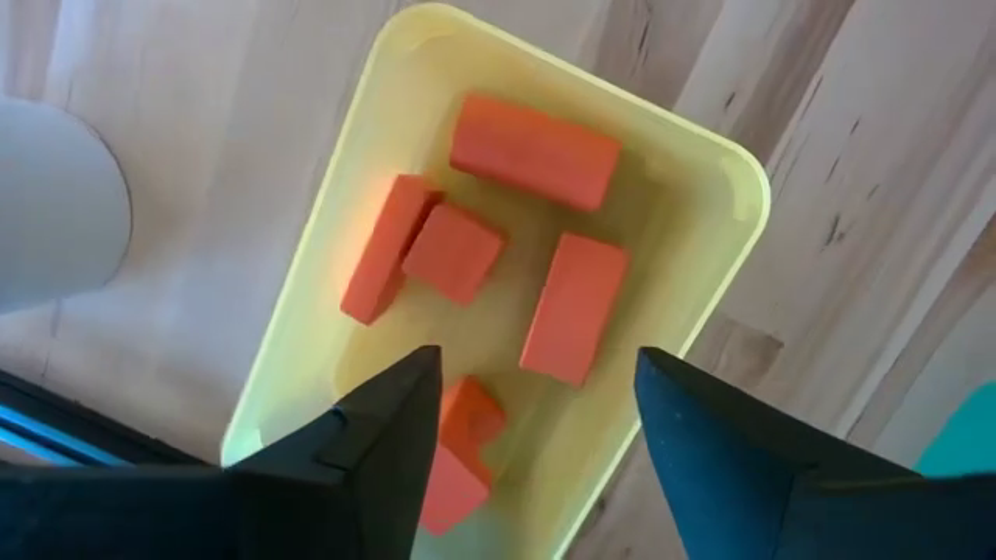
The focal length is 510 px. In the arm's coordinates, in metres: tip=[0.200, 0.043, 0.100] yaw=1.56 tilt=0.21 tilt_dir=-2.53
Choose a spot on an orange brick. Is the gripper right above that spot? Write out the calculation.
Orange brick: pixel (458, 246)
Going straight down, the gripper lands at: (556, 292)
Error right in the image ≈ -0.036 m
Error up in the image ≈ 0.020 m
Image right, in the arm's axes = (cos(yaw), sin(yaw)) = (cos(1.56), sin(1.56)) = (0.011, 1.000)
Image up, in the arm's axes = (-sin(yaw), cos(yaw)) = (-1.000, 0.011)
Move = error right · image right + error up · image up = -0.036 · (0.011, 1.000) + 0.020 · (-1.000, 0.011) = (-0.020, -0.036) m
Target = tip + move = (0.200, 0.043) + (-0.020, -0.036) = (0.180, 0.007) m
Length of the move = √((-0.020)² + (-0.036)²) = 0.041 m
Lined up (within 0.02 m)? 0.041 ≥ 0.02, so no
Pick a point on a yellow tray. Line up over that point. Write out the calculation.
Yellow tray: pixel (682, 212)
Going straight down, the gripper lands at: (556, 292)
Error right in the image ≈ 0.052 m
Error up in the image ≈ 0.031 m
Image right, in the arm's axes = (cos(yaw), sin(yaw)) = (cos(1.56), sin(1.56)) = (0.011, 1.000)
Image up, in the arm's axes = (-sin(yaw), cos(yaw)) = (-1.000, 0.011)
Move = error right · image right + error up · image up = 0.052 · (0.011, 1.000) + 0.031 · (-1.000, 0.011) = (-0.030, 0.052) m
Target = tip + move = (0.200, 0.043) + (-0.030, 0.052) = (0.170, 0.095) m
Length of the move = √((-0.030)² + 0.052²) = 0.060 m
Lined up before the move (within 0.02 m)? 0.060 ≥ 0.02, so no
